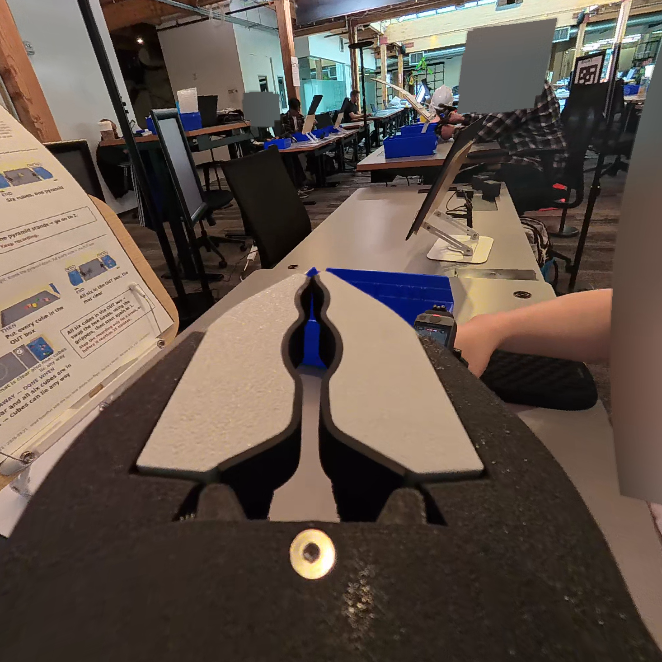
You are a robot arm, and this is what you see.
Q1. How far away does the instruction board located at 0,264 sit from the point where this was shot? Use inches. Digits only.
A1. 14.2

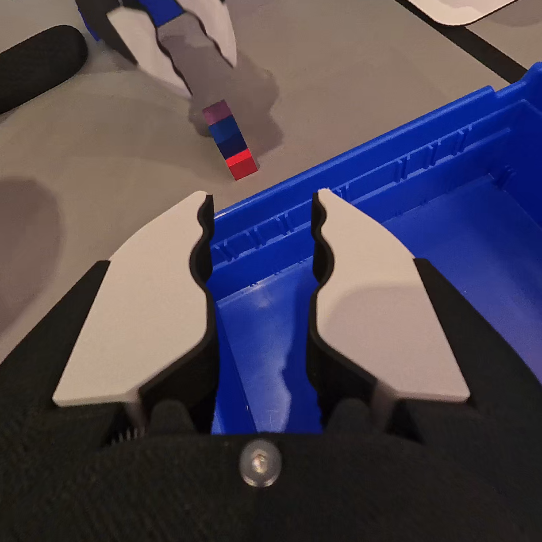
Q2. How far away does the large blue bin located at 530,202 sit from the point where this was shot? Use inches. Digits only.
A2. 10.7

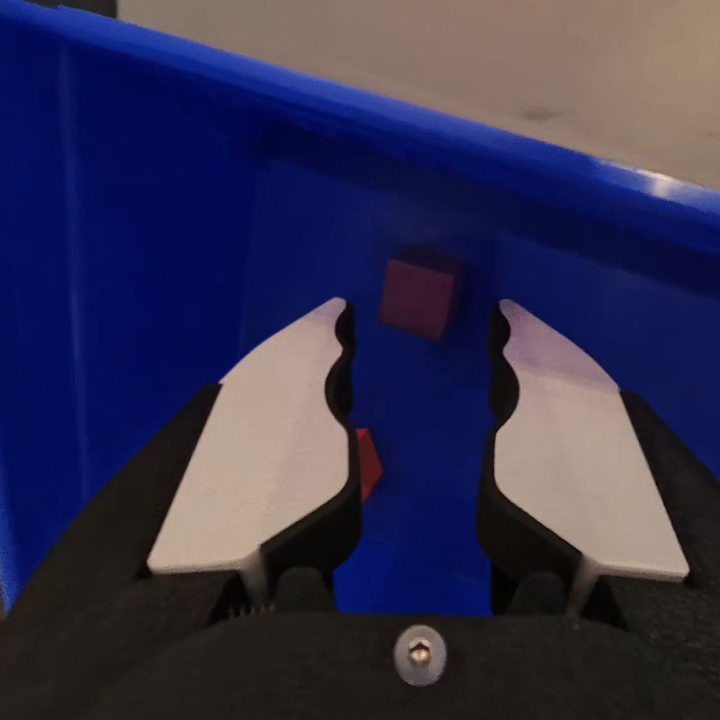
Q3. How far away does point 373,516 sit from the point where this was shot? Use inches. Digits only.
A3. 9.6

